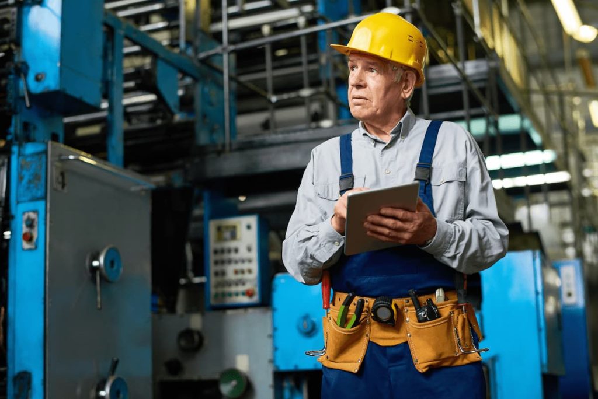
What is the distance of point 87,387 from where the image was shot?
364 centimetres

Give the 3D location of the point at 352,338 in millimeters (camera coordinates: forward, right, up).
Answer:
(2041, 149, -388)

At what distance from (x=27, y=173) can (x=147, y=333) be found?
4.03 feet

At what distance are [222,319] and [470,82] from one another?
2.32 m

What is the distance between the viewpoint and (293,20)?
5863 millimetres

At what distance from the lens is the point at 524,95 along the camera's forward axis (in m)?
7.62

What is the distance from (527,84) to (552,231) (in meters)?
1.95

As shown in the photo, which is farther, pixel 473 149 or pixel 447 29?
pixel 447 29

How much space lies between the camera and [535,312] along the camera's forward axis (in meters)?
3.98

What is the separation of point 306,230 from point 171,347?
9.42 ft

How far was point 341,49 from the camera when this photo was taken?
227 cm

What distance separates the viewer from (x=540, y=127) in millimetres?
7508

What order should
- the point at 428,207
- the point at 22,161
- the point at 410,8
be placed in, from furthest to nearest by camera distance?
the point at 410,8, the point at 22,161, the point at 428,207

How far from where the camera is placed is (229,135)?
4953mm

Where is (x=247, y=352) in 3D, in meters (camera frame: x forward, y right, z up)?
(4.48, -0.31, -0.94)

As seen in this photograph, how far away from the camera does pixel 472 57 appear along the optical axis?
24.8 ft

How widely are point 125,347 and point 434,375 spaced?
2.48 meters

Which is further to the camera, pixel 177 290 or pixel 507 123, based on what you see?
pixel 507 123

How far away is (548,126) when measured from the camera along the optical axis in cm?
783

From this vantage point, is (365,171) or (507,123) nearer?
(365,171)

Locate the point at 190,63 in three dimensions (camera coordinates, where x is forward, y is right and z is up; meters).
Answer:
(5.25, -0.78, 0.98)

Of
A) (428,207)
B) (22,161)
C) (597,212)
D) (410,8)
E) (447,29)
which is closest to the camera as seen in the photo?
(428,207)

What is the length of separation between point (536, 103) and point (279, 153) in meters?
12.1
